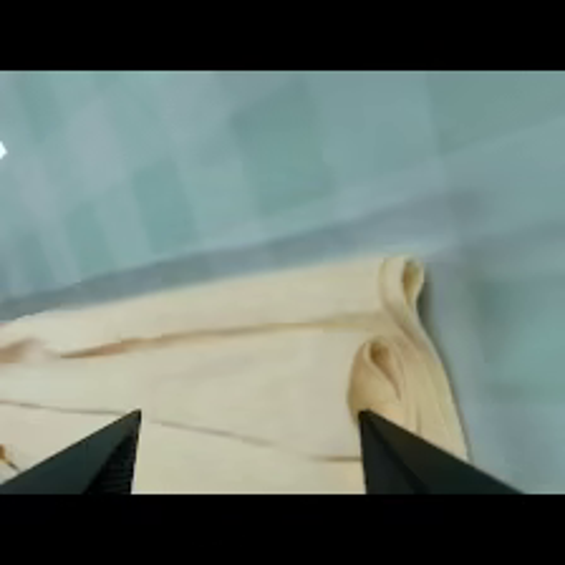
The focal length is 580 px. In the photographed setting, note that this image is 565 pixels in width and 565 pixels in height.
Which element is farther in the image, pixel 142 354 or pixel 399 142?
pixel 142 354

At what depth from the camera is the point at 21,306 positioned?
439 millimetres

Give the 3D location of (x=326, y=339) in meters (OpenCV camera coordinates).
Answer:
(0.031, 0.010, 0.220)

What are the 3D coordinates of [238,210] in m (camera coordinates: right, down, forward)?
(-0.003, -0.043, 0.240)

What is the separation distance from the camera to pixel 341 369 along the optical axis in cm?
21.7

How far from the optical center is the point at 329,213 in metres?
0.208

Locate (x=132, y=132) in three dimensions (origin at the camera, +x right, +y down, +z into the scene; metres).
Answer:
(-0.054, -0.086, 0.275)

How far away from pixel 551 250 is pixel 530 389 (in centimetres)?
4.5

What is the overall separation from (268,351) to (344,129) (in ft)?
0.311

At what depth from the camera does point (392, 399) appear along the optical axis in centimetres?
20.8

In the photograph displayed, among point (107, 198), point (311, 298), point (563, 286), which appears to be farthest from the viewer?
point (107, 198)

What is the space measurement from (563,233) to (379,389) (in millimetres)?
82

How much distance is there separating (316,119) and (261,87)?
0.093ft

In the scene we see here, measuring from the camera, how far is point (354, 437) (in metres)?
0.221

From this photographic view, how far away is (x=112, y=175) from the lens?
29.8 centimetres

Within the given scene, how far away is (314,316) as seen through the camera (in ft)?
0.728

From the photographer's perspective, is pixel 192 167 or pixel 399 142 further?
pixel 192 167

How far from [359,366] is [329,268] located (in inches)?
1.50

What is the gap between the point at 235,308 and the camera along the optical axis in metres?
0.253

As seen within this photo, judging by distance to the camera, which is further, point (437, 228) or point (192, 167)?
point (192, 167)

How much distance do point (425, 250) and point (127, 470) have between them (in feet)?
0.382

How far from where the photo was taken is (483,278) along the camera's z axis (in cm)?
17.6

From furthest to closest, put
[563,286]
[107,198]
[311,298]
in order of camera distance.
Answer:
[107,198]
[311,298]
[563,286]
